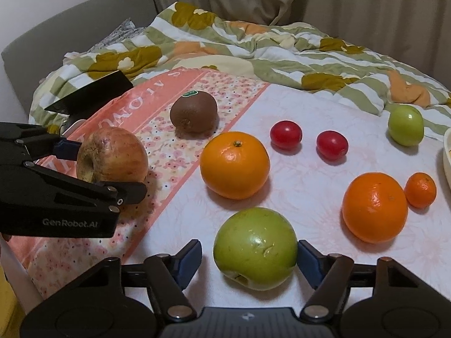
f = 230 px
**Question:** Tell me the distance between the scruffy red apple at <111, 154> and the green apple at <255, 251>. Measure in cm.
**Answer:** Around 12.9 centimeters, point to point.

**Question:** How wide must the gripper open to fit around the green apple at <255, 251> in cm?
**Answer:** roughly 4.7 centimeters

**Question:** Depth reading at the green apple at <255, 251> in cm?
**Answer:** 12.3 centimeters, roughly.

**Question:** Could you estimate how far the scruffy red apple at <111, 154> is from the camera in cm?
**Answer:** Its depth is about 15.6 centimeters.

